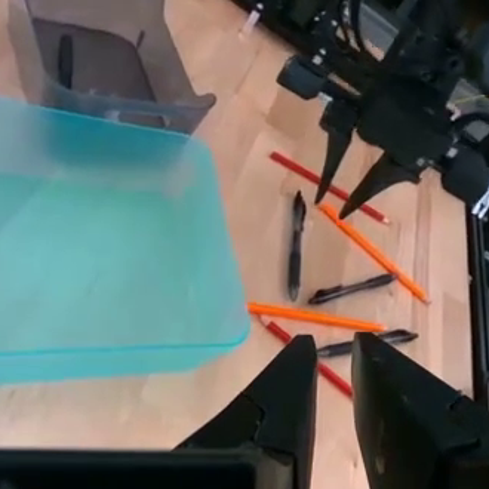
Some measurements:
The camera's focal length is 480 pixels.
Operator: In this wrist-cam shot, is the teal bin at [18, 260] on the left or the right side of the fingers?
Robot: Should be left.
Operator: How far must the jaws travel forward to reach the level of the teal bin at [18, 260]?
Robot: 0.228 m more.
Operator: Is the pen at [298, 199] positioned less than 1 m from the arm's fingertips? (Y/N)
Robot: Y
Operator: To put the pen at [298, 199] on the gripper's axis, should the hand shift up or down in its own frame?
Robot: Go down.
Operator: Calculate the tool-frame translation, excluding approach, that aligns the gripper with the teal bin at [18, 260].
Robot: It's 0.200 m left and 0.054 m down.
